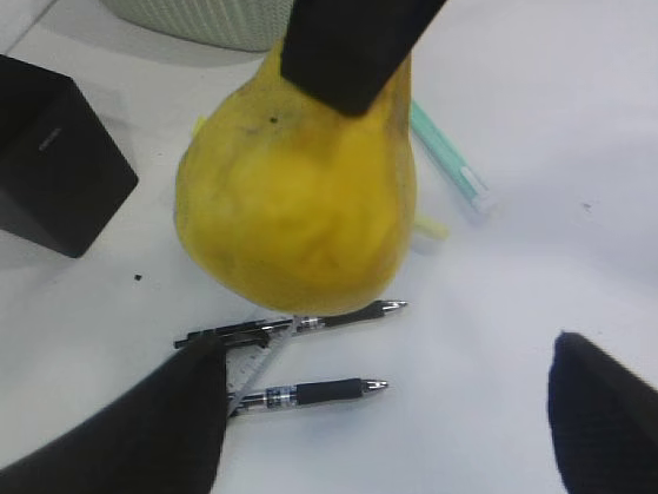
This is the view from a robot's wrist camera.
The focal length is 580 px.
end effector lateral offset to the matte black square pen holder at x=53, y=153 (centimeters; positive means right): -19.5
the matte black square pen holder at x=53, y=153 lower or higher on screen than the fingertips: higher
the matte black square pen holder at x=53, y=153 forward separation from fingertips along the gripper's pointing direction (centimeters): 23.4
